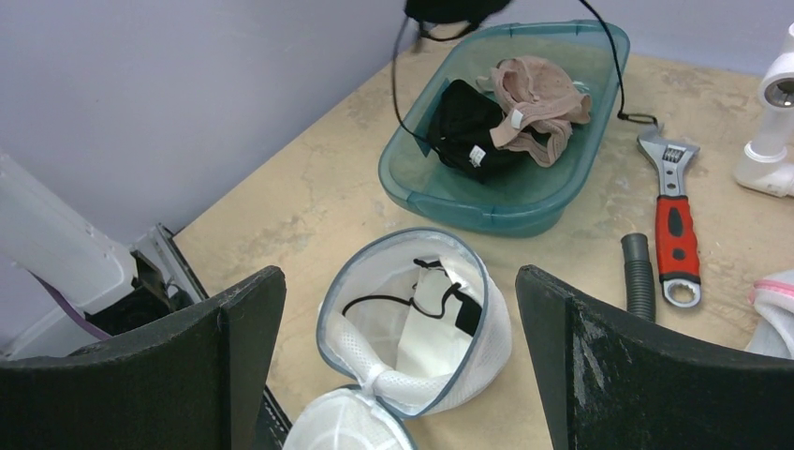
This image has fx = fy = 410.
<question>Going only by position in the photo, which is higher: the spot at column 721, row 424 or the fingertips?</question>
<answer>The fingertips.</answer>
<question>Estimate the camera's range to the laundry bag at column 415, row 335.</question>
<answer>43.5 cm.</answer>
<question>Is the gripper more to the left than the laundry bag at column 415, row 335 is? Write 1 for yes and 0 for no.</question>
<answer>1</answer>
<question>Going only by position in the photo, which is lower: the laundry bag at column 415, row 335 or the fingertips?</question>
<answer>The laundry bag at column 415, row 335.</answer>
